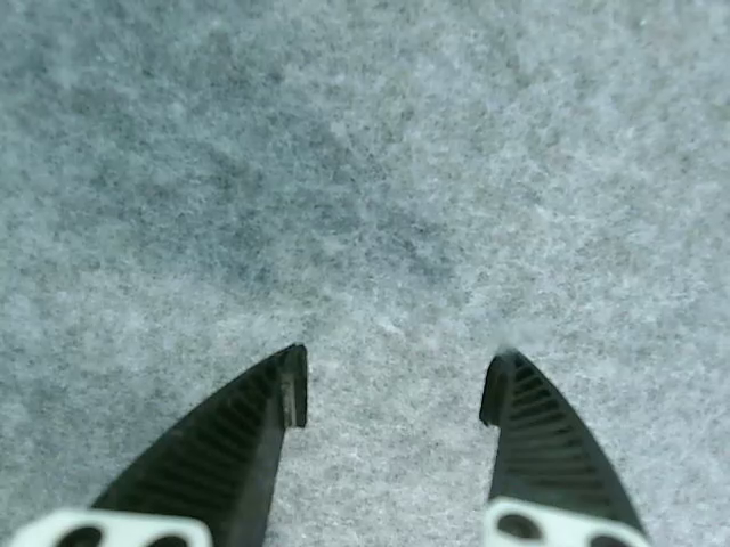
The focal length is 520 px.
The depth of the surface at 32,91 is 13 centimeters.
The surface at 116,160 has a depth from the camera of 13 centimeters.
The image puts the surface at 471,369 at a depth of 15 centimeters.
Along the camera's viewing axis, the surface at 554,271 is 14 centimeters out.
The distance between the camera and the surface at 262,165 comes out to 13 centimeters.
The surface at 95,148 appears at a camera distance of 13 centimeters.
